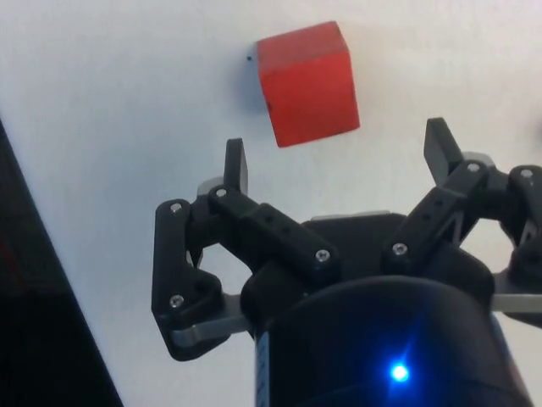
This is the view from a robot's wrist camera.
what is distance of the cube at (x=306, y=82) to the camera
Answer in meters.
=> 0.279 meters.
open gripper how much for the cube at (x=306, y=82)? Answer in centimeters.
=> The cube at (x=306, y=82): about 4.9 centimeters.
